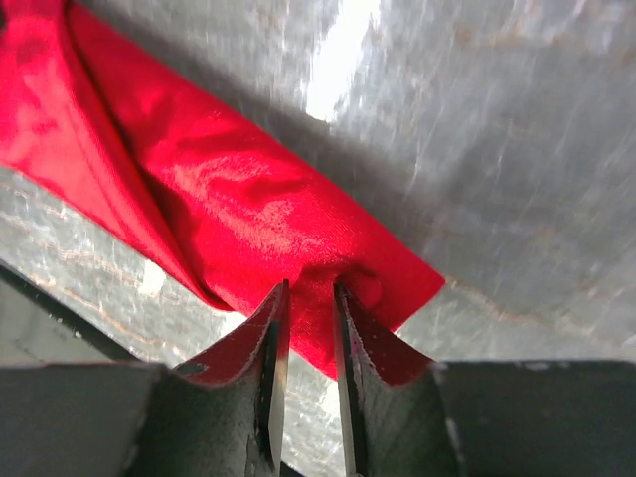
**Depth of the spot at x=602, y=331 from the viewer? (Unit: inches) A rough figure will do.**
approximately 5 inches

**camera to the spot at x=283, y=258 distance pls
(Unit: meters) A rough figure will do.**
approximately 0.14 meters

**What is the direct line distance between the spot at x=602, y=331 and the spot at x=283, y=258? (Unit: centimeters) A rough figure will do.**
approximately 11 centimeters

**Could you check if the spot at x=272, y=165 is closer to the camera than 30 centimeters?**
yes

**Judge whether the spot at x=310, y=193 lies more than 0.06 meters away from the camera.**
yes

